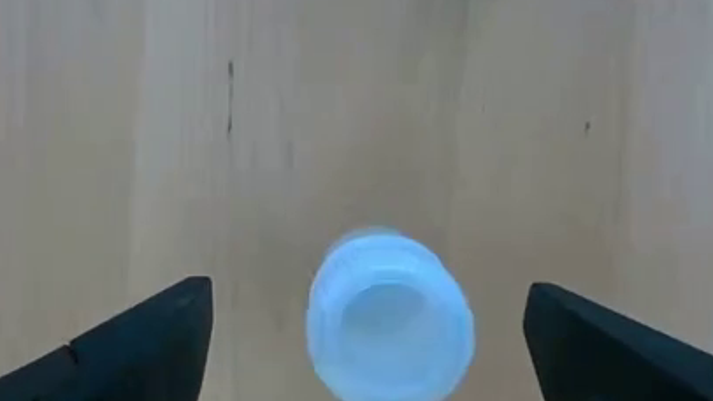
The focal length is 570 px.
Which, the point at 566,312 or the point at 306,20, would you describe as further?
the point at 306,20

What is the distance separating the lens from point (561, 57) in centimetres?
16.6

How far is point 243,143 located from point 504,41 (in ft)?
0.263

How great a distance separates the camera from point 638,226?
16.8cm

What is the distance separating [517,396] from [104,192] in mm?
135

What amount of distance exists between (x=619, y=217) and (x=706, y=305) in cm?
3.6

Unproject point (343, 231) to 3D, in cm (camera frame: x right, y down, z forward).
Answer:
(-0.4, 0.9, 16.5)

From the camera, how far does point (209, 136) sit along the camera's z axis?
0.536 feet

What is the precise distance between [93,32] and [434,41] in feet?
0.325

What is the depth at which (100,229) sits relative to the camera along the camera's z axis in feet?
0.536

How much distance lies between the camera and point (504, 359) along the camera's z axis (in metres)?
0.168

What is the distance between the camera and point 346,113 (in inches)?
6.47

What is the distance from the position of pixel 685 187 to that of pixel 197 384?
5.73 inches

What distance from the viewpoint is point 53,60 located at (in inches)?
6.35

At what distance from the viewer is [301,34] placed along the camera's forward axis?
163mm

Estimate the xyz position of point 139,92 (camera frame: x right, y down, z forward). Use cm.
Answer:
(-6.3, -3.2, 16.2)

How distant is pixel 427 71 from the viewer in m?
0.165

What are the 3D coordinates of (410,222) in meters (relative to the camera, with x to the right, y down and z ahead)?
(0.015, 0.006, 0.166)

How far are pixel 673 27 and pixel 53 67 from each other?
0.587 ft

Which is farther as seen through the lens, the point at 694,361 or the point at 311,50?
the point at 311,50

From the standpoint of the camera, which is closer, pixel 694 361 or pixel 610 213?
pixel 694 361
